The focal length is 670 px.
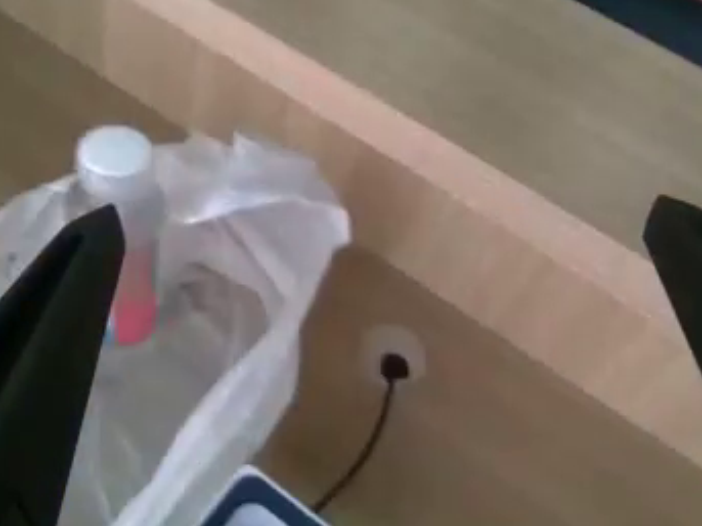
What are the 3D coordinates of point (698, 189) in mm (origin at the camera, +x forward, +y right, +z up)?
(333, 171, 36)

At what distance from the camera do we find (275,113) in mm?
502

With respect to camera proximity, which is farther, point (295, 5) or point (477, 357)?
point (477, 357)

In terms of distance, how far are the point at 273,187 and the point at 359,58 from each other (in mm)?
93

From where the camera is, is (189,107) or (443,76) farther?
(189,107)

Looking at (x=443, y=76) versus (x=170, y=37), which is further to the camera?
(x=170, y=37)

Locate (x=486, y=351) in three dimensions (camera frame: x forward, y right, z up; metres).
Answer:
(0.528, 0.106, -0.069)

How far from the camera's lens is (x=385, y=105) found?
0.306 m

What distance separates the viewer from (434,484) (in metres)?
0.461

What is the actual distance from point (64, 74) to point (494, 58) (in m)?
0.420

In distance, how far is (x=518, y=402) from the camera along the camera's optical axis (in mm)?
508

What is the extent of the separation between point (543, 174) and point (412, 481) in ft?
0.816

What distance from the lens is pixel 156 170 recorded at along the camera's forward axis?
0.345 meters

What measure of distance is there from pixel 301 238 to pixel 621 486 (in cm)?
29.8

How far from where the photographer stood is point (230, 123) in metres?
0.534

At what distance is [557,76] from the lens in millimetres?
362

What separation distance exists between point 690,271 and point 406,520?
1.223 ft

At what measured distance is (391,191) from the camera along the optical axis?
485mm

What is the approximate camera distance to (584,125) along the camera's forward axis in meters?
0.339

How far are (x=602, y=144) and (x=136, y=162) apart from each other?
0.231 metres

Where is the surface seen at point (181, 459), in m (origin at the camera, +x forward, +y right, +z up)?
(0.344, -0.088, -0.102)
